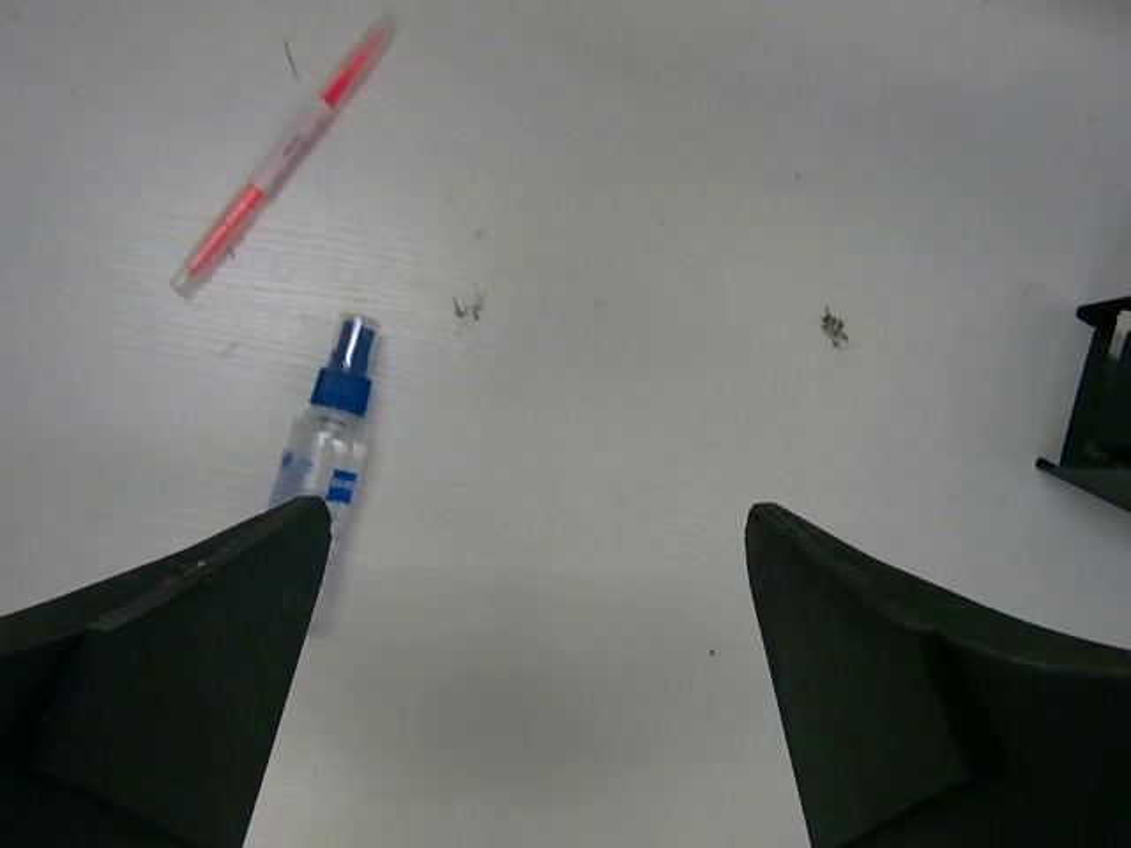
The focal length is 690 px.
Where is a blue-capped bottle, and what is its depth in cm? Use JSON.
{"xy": [324, 454], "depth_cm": 27.6}
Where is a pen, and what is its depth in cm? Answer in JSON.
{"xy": [320, 113], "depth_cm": 30.4}
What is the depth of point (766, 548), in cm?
13.4
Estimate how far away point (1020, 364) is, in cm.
40.7
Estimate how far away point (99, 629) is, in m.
0.078
